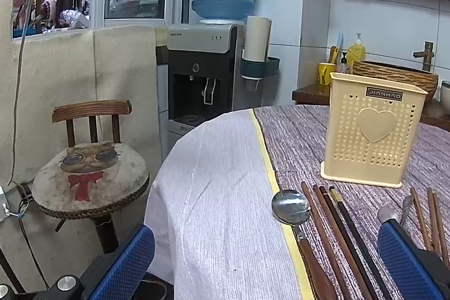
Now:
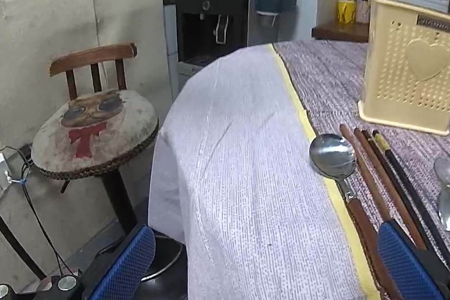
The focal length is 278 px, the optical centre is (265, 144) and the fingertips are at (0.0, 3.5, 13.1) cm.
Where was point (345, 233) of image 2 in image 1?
[294, 264]
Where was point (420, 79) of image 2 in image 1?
[371, 142]
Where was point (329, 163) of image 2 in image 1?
[286, 212]
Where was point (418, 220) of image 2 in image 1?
[358, 256]
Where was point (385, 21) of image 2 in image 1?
[339, 94]
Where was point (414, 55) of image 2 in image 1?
[364, 122]
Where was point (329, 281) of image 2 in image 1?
[278, 296]
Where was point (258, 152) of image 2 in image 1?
[232, 204]
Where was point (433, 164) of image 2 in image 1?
[378, 212]
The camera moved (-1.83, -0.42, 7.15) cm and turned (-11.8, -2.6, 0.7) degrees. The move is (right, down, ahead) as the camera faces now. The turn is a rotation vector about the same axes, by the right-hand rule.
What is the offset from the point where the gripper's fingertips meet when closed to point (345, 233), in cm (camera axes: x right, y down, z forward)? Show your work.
In image 1: (294, 264)
Lens distortion: too large to triangulate
Estimated depth ~ 19.0 cm
Right of the camera ~ 5.8 cm
Down from the camera ~ 6.5 cm
From the fingertips = (right, down, depth) - fingertips = (5.8, 6.5, 19.0) - (0.0, 3.5, 13.1) = (5.8, 3.0, 5.9) cm
Between the fingers? no
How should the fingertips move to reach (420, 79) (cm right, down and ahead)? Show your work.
In image 1: (371, 142)
Lens distortion: too large to triangulate
Estimated depth ~ 28.8 cm
Right of the camera ~ 18.5 cm
Down from the camera ~ -7.7 cm
From the fingertips = (right, down, depth) - fingertips = (18.5, -7.7, 28.8) - (0.0, 3.5, 13.1) = (18.5, -11.2, 15.7) cm
Between the fingers? no
